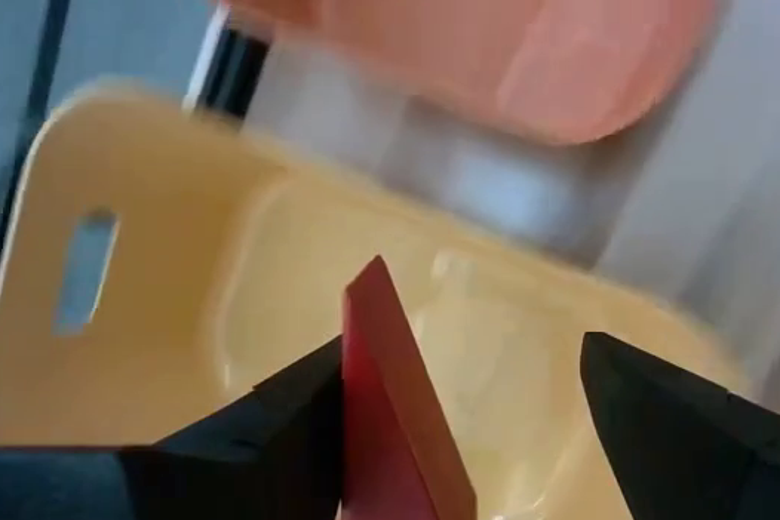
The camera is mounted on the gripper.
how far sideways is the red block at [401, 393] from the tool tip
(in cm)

1.6 centimeters to the left

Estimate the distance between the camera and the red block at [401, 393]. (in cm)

8.4 centimeters

